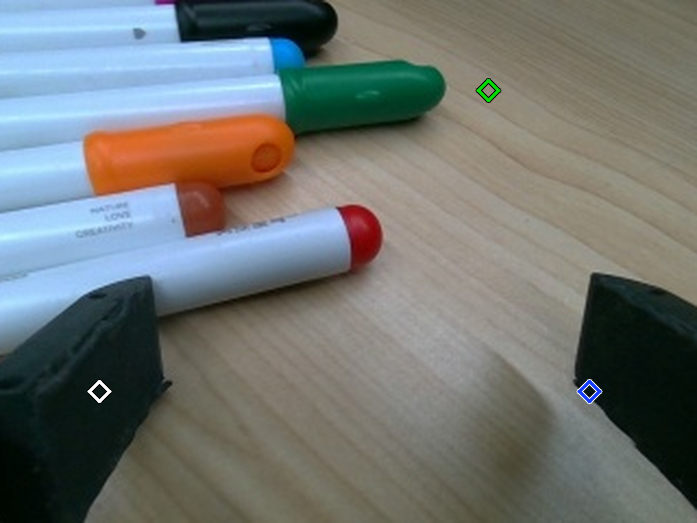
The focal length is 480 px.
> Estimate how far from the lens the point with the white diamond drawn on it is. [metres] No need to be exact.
Its depth is about 0.06 metres.
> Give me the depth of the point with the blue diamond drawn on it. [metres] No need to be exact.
The depth is 0.09 metres.
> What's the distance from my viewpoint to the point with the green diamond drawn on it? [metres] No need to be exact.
Approximately 0.16 metres.
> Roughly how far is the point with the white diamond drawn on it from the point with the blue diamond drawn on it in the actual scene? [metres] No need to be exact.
Approximately 0.09 metres.
